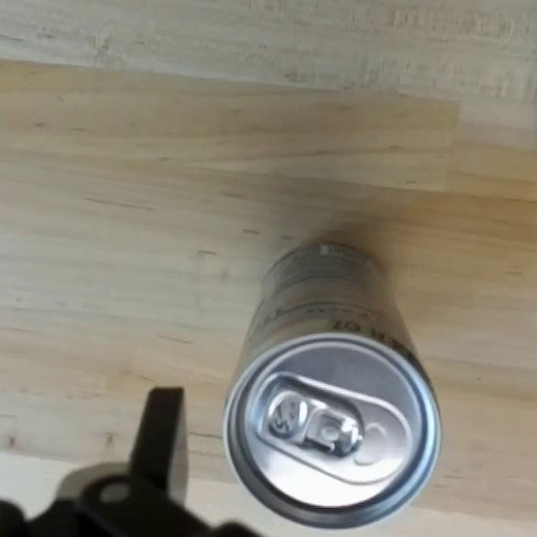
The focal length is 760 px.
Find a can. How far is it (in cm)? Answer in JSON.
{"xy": [333, 420], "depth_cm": 18.3}
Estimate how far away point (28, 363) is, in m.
0.326
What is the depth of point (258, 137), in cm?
29.3
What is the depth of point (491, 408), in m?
0.313
